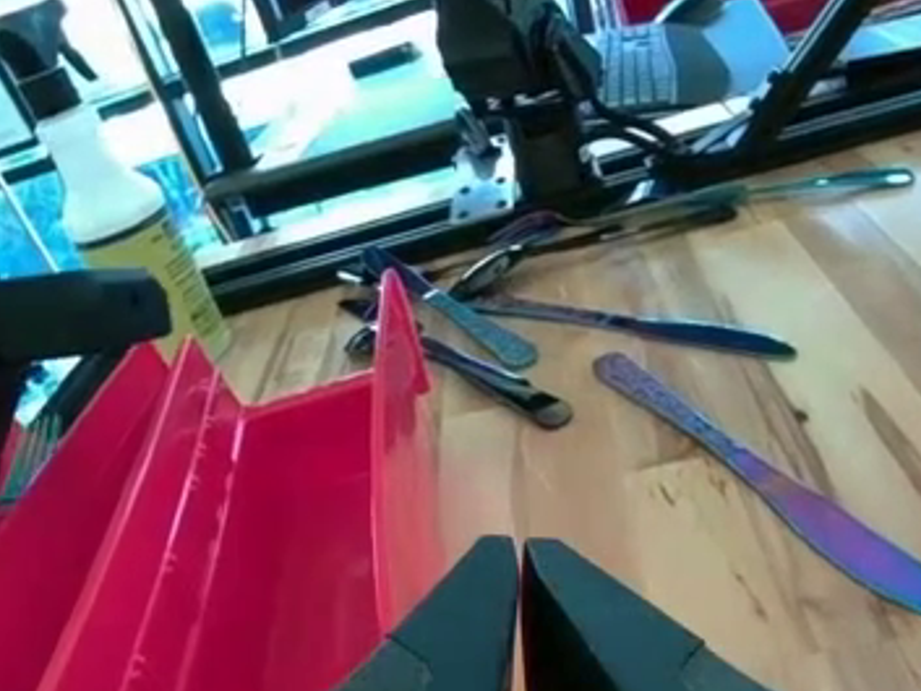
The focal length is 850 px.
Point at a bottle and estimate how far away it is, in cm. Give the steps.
Pixel: (116, 215)
Endpoints: (63, 210), (138, 172)
Span in pixels = √((138 - 63)² + (210 - 172)²) = 84 px
Real span ≈ 5.5 cm
Distance = focal length · real span / span in pixels = 850 · 5.5 / 84 = 55.7 cm
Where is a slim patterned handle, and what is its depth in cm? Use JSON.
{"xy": [854, 548], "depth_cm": 31.1}
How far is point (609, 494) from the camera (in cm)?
37.9
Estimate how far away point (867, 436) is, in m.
0.361
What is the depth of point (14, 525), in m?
0.301
